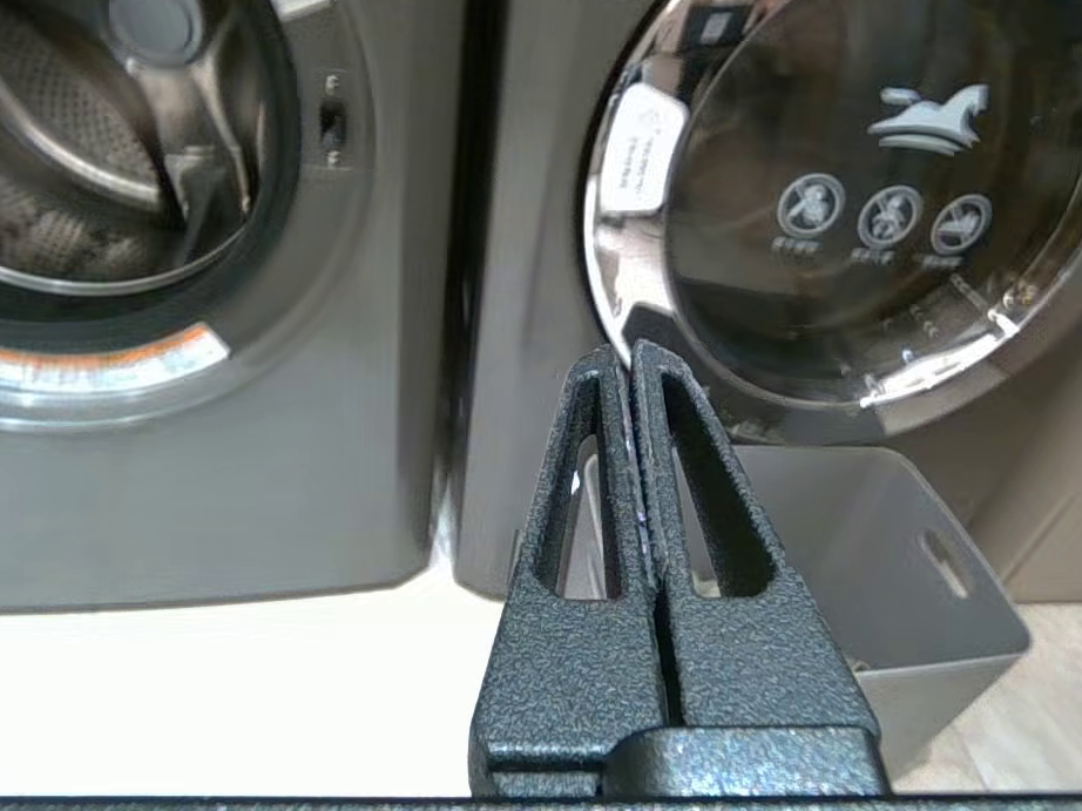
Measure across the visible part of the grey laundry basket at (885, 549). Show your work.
Physical size ≈ 28.0 cm
Edges: (837, 448), (962, 710)
Size in pixels = √((962 − 837)² + (710 − 448)²) = 290 px
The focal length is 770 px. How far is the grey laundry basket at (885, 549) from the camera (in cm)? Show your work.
Distance = focal length × physical size ÷ size in pixels = 770 × 28.0 ÷ 290 = 74.3 cm
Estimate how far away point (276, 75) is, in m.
0.611
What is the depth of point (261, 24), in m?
0.590
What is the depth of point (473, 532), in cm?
91.0
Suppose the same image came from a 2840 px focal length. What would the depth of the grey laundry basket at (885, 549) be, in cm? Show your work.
Distance = focal length × physical size ÷ size in pixels = 2840 × 28.0 ÷ 290 = 274.2 cm
